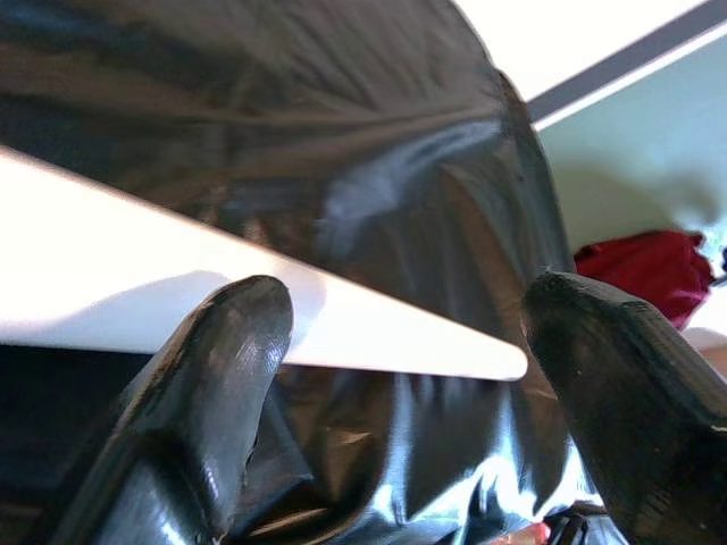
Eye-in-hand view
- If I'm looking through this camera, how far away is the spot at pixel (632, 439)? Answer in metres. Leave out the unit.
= 0.068
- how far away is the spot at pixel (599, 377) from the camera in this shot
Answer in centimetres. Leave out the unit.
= 7.5
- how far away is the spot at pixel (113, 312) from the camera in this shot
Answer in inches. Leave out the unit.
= 3.6
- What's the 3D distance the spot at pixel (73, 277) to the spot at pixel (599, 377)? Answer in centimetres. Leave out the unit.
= 9.4
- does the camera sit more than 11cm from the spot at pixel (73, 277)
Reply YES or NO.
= NO.
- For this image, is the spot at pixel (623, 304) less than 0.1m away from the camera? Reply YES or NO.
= YES.
